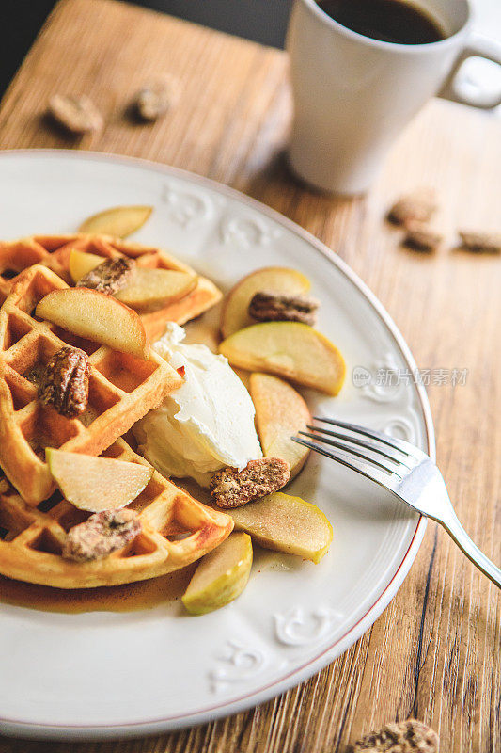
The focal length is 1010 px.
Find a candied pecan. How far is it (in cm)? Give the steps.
Location: (249, 482)
Edge pixels: (211, 495), (289, 468)
Size in the image = sqrt((289 - 211)^2 + (495 - 468)^2) = 83 px
Real size ≈ 3.5 cm
Depth = focal length * real size / size in the image = 1010 * 3.5 / 83 = 42.6 cm
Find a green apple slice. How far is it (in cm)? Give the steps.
Location: (97, 480)
Edge pixels: (50, 471), (144, 488)
Size in the image = sqrt((144 - 50)^2 + (488 - 471)^2) = 96 px
Real size ≈ 3.7 cm
Depth = focal length * real size / size in the image = 1010 * 3.7 / 96 = 38.9 cm
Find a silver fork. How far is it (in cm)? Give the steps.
Location: (396, 476)
Edge pixels: (315, 418), (499, 570)
Size in the image = sqrt((499 - 315)^2 + (570 - 418)^2) = 239 px
Real size ≈ 10.4 cm
Depth = focal length * real size / size in the image = 1010 * 10.4 / 239 = 43.9 cm
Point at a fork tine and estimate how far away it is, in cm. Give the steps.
Location: (351, 463)
Edge pixels: (290, 437), (395, 484)
Size in the image = sqrt((395 - 290)^2 + (484 - 437)^2) = 115 px
Real size ≈ 5.0 cm
Depth = focal length * real size / size in the image = 1010 * 5.0 / 115 = 43.9 cm
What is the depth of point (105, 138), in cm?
56.9
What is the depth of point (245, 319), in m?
0.486
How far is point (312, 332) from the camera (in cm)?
47.3
